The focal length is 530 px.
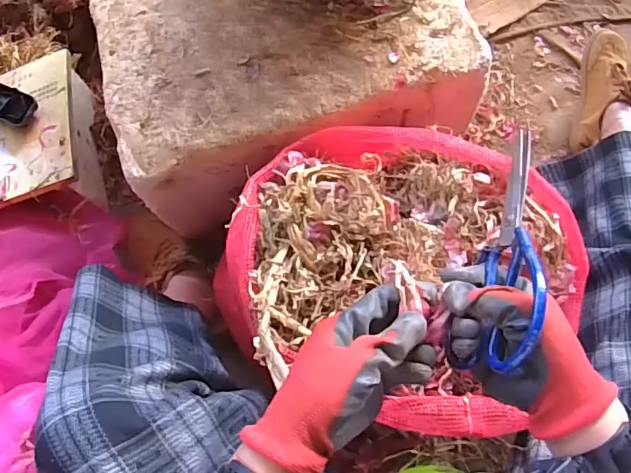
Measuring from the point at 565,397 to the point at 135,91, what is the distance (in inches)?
20.81

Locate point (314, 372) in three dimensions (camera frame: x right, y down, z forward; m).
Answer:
(-0.001, 0.085, 0.323)

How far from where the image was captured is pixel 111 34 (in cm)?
58.7

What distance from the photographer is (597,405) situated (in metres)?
0.30

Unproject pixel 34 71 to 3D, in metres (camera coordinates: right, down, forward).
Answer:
(-0.449, -0.263, 0.723)

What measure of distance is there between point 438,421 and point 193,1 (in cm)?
54.4

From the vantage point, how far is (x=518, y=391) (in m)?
0.33

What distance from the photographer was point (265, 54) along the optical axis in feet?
1.85

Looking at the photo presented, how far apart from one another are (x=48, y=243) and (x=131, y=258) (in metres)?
0.14

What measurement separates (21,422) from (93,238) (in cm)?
35.0

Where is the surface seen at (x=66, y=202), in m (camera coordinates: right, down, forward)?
(-0.369, -0.051, 0.717)

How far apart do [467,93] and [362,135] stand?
16.4 centimetres

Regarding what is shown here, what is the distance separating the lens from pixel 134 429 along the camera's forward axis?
0.34 meters

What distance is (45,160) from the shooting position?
683mm

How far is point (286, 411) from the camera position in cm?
31.6

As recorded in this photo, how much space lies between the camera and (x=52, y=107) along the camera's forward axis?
70.5 cm

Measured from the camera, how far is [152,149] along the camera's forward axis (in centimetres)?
55.0
